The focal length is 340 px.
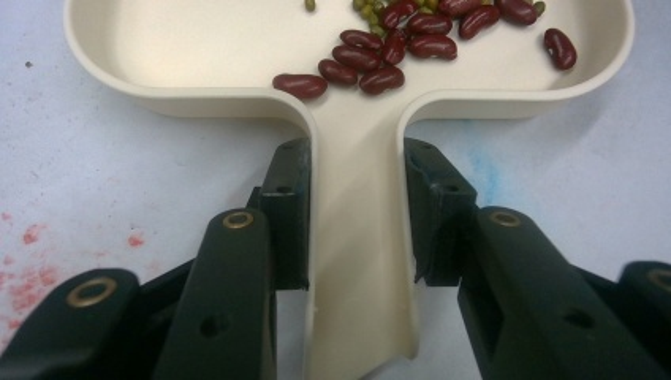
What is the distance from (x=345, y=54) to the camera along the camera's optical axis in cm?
10.5

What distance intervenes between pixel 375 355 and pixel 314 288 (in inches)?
0.98

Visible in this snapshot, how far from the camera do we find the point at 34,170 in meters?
0.115

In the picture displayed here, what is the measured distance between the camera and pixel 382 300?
0.317ft

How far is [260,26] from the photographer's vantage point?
11.6 centimetres

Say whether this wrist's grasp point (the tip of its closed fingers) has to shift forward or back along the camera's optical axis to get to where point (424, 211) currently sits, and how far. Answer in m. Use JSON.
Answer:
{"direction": "back", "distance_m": 0.032}

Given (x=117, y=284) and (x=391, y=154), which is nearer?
(x=117, y=284)

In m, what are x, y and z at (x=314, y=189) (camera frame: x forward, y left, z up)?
(0.094, 0.006, 0.000)

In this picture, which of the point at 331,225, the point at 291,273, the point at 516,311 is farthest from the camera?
the point at 331,225

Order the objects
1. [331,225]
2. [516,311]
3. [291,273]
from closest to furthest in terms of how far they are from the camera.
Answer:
[516,311]
[291,273]
[331,225]

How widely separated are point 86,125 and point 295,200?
3.75 inches

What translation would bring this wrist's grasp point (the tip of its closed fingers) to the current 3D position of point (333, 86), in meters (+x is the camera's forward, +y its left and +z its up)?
(0.002, 0.006, 0.029)

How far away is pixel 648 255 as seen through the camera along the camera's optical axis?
0.373 feet

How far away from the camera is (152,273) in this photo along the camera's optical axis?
4.26 inches

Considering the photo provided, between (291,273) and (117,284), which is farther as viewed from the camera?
(291,273)

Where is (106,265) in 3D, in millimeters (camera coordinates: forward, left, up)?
(109, 73, -24)

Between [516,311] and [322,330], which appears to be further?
[322,330]

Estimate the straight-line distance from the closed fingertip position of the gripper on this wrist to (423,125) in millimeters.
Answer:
29

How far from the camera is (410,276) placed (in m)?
0.094

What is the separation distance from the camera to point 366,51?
0.106 metres

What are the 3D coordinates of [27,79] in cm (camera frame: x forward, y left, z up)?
(12.2, 11.0, 3.9)

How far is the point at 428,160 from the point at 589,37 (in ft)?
0.263

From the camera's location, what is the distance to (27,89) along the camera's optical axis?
121mm

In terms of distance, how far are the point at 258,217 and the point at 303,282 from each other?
1.9 cm

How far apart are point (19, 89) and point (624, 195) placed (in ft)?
0.705

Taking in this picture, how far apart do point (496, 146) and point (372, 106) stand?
0.154 ft

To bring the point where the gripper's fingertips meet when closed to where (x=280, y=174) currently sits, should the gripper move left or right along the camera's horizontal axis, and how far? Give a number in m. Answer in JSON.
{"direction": "left", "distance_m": 0.017}
